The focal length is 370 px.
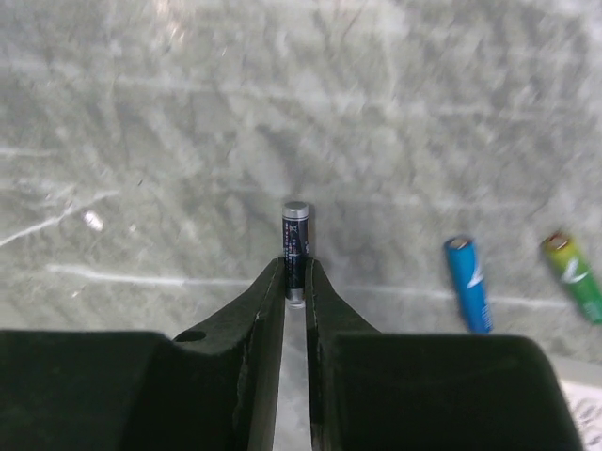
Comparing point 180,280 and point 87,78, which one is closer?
point 87,78

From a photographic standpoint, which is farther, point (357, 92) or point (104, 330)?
point (104, 330)

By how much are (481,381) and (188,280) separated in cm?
14.1

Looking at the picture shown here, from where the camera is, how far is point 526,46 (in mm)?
118

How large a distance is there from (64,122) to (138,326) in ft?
0.296

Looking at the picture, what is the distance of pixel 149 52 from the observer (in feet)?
0.398

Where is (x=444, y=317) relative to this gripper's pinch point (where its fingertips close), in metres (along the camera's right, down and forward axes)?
(0.065, 0.022, 0.011)

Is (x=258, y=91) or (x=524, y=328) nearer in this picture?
(x=258, y=91)

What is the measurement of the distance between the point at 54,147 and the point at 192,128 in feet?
0.173

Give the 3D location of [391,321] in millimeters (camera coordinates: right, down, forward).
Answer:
(37, 43, 161)

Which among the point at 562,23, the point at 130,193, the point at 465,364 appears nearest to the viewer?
the point at 465,364

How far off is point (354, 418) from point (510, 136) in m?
0.129

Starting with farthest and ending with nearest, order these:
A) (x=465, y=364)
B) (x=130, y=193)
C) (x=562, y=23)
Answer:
(x=130, y=193) → (x=562, y=23) → (x=465, y=364)

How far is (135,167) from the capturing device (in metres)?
0.137

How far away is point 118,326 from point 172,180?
77mm

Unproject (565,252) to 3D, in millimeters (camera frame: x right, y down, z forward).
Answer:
(97, 11, 138)

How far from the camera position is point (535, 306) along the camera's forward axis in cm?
15.7

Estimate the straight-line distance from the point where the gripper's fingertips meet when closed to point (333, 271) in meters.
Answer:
0.016

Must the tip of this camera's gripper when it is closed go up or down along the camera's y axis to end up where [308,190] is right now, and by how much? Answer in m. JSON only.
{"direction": "up", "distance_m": 0.031}

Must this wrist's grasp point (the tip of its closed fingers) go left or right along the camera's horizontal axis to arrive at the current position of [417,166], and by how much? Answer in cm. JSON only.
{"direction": "right", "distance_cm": 4.5}

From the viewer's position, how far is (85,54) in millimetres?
122

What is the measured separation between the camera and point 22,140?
0.439ft

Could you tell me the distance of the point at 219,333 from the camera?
3.03 inches

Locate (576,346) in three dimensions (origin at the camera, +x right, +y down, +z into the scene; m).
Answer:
(0.121, 0.055, 0.165)

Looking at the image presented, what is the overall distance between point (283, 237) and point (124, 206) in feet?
0.207

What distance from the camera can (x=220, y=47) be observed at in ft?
0.395

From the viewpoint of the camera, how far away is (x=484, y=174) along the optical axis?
0.443 ft
